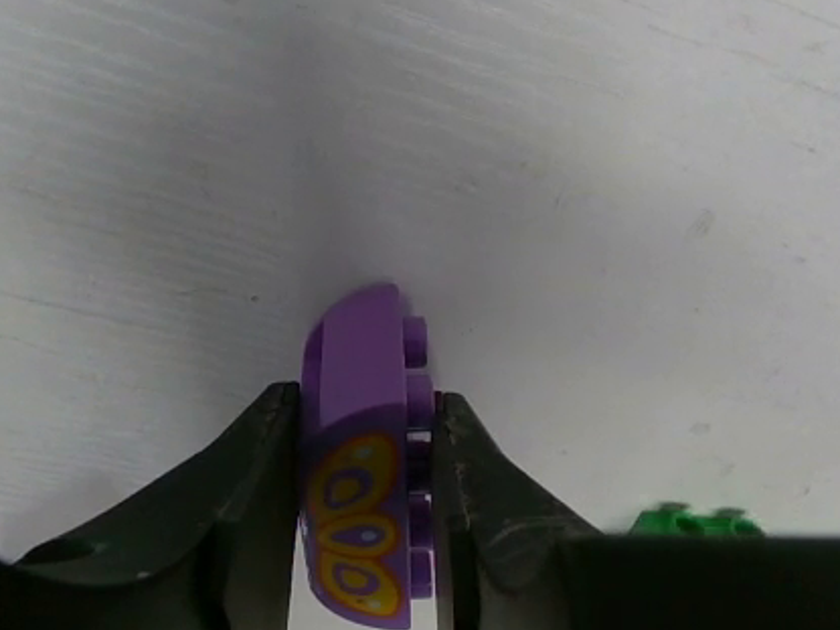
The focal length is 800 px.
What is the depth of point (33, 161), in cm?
12.9
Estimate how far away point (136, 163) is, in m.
0.130
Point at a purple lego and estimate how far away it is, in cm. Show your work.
Location: (365, 531)
Edges: (365, 624), (369, 288)
Span in the image = √((369 − 365)² + (624 − 288)²) = 336 px
Actual span ≈ 6.3 cm
Depth = focal length × actual span ÷ span in the image = 800 × 6.3 ÷ 336 = 15.0 cm
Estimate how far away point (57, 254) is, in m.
0.139
